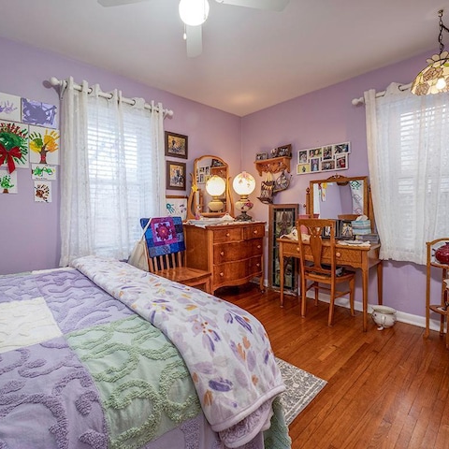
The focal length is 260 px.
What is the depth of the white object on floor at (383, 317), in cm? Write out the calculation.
Edge pixels: (371, 317), (396, 317)
Real size ≈ 23.5 cm
Size in pixels = 396 − 371 = 25 px
Depth = focal length × real size ÷ size in pixels = 260 × 23.5 ÷ 25 = 244.4 cm
